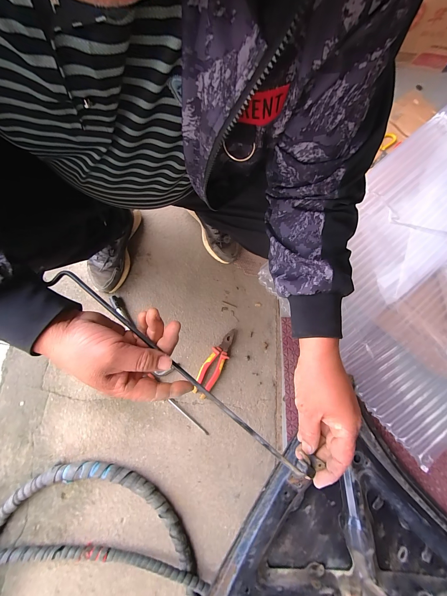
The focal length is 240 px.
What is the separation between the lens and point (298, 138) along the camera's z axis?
235 mm

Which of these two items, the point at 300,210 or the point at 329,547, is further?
the point at 329,547

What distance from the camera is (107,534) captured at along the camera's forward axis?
567mm

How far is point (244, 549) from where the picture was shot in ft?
1.611

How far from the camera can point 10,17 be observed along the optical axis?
139 millimetres

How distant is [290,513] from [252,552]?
11.3cm

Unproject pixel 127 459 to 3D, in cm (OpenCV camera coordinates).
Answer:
(-24.8, 41.8, 61.1)

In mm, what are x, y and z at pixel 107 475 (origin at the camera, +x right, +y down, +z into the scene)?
(-280, 427, 570)

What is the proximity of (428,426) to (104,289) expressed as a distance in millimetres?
931

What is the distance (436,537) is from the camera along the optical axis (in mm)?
587

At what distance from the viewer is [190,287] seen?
2.515ft

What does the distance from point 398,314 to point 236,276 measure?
483 mm

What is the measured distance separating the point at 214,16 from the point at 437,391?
0.816 m

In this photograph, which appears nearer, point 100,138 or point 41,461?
point 100,138

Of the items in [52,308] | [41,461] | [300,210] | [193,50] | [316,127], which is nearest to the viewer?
[193,50]

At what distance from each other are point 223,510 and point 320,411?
0.550 m

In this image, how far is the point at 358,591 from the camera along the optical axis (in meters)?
0.517

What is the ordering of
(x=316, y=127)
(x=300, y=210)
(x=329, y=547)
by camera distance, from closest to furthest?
(x=316, y=127) → (x=300, y=210) → (x=329, y=547)

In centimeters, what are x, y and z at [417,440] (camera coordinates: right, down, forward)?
(46.9, 34.4, 57.1)

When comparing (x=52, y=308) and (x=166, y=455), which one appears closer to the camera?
(x=52, y=308)

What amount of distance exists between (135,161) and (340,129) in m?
0.226

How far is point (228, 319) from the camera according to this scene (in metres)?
0.753

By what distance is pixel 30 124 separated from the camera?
0.705 feet
